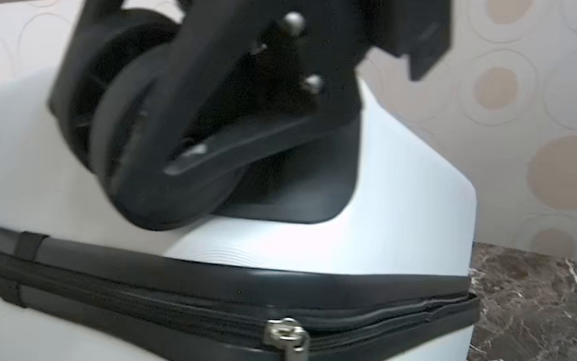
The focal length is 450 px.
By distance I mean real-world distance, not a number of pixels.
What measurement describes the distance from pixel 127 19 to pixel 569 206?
0.788m

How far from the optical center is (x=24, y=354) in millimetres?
217

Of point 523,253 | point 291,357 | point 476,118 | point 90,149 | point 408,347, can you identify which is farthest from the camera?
point 476,118

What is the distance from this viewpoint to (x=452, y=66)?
0.804 metres

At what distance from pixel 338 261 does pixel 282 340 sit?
4.1 cm

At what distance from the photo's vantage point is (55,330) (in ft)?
0.661

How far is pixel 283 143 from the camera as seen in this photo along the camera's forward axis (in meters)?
0.145

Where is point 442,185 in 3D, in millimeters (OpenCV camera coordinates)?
(86, 5, 287)

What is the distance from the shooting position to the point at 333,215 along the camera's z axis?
188 millimetres

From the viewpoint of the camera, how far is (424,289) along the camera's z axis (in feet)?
0.841

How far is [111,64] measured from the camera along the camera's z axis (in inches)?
5.36

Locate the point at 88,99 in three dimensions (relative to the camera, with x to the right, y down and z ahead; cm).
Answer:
(-6.2, -2.3, 13.7)

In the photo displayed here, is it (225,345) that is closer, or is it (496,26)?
(225,345)

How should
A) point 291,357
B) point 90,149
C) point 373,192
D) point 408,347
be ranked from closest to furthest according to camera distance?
point 90,149 → point 291,357 → point 373,192 → point 408,347

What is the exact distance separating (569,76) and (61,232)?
734 millimetres

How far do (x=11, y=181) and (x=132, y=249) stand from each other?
112mm

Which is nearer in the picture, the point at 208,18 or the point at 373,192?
the point at 208,18

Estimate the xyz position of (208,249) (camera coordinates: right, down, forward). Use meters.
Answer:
(-0.031, 0.025, 0.169)

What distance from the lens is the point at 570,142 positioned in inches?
29.60

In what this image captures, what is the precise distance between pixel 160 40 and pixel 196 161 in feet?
0.118

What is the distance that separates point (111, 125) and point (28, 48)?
565 mm

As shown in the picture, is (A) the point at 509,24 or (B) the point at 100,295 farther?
(A) the point at 509,24

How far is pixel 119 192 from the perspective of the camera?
0.122 metres
